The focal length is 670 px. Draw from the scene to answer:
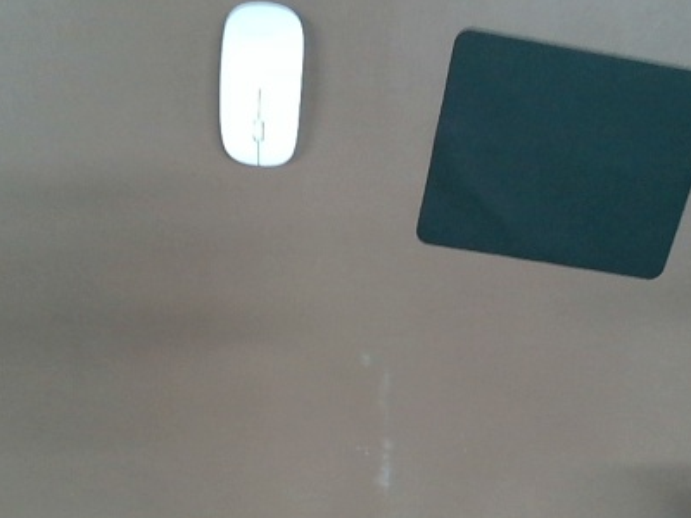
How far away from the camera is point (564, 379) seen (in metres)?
0.581

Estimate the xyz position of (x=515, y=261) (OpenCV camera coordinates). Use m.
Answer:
(0.139, 0.003, 0.550)

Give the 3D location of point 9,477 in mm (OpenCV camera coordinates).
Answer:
(-312, 202, 599)

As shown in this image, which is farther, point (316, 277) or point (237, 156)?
point (316, 277)

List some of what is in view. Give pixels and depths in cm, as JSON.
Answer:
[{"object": "mouse", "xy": [261, 83], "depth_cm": 49.1}]

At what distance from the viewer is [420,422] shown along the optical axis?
591 mm

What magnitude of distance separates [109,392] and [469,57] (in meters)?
0.405

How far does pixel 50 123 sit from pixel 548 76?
1.233 ft

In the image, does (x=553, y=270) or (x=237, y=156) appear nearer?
(x=237, y=156)

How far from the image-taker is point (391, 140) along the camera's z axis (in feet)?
1.710

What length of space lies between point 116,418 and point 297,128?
30.1 cm

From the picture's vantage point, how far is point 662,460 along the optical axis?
607 millimetres

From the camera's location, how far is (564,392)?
0.585 metres

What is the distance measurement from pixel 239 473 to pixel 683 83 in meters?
0.488

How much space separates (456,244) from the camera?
54.5 centimetres

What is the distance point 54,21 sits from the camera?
1.614 feet

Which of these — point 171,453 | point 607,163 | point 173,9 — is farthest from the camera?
point 171,453

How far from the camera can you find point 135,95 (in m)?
0.508
